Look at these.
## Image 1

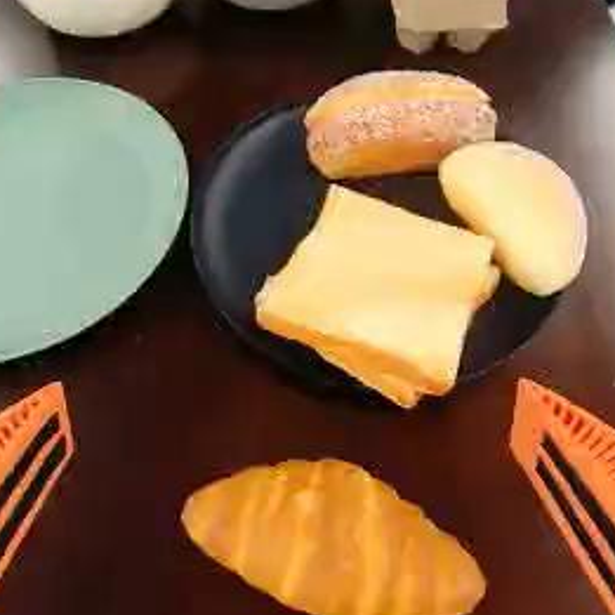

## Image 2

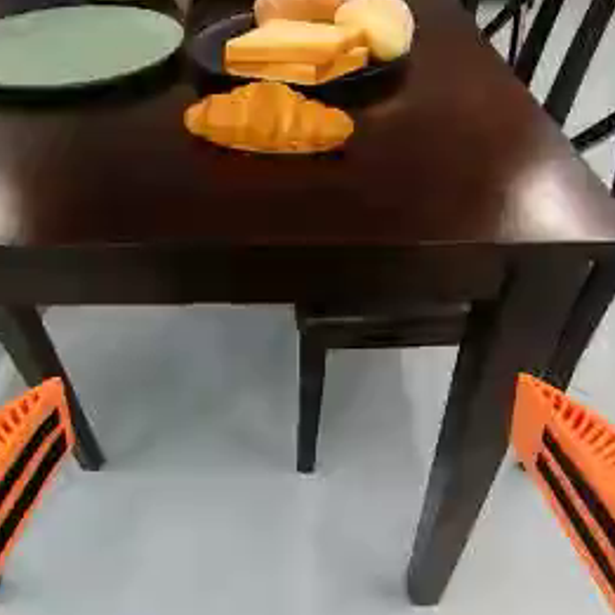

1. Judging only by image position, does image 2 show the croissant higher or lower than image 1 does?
Higher
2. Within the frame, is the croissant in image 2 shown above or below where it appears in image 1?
Above
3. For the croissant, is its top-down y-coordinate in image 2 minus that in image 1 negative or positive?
Negative
